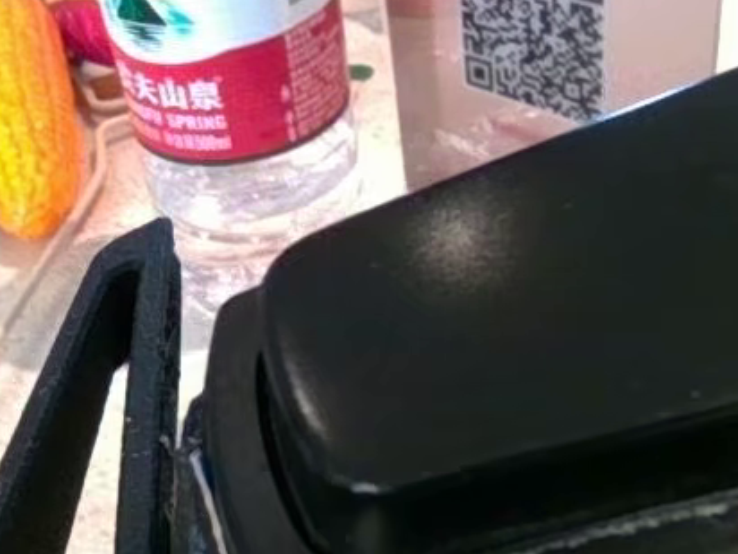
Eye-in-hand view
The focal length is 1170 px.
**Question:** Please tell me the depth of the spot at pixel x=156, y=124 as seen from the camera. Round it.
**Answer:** 31cm

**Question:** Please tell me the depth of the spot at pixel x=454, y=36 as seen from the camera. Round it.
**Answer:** 33cm

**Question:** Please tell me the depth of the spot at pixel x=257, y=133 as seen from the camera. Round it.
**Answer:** 30cm

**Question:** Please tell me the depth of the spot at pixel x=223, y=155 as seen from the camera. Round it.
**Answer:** 31cm

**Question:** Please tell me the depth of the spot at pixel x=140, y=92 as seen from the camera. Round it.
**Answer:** 30cm

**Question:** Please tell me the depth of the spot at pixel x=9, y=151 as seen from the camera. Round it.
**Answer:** 39cm

